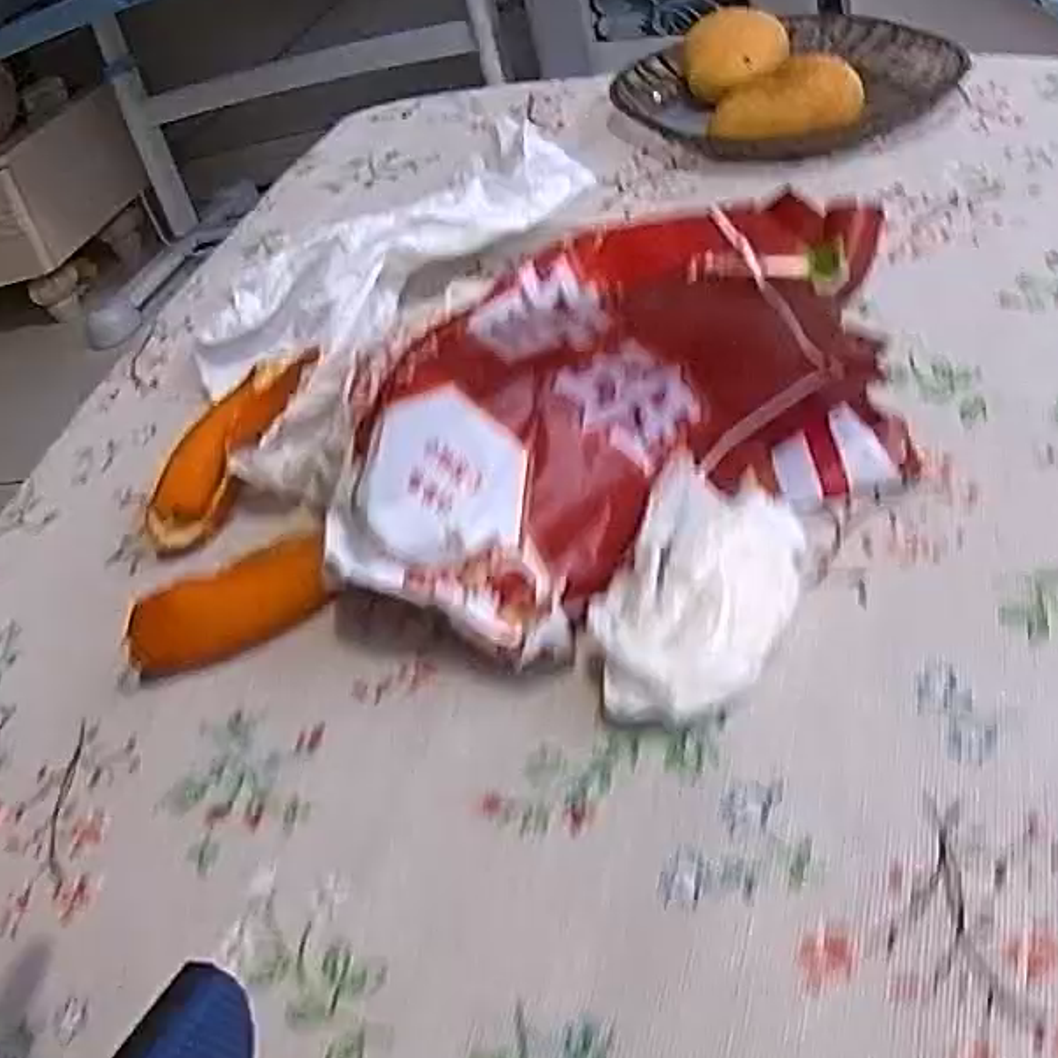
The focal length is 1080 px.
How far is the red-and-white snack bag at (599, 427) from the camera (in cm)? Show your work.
Real size ≈ 11.9 cm
Endpoints: (329, 563), (846, 305)
Apparent size = √((846 - 329)² + (563 - 305)²) = 578 px
Depth = focal length × real size / apparent size = 1080 × 11.9 / 578 = 22.2 cm
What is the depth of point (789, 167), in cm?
37.6
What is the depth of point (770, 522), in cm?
23.1
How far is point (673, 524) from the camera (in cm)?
22.3
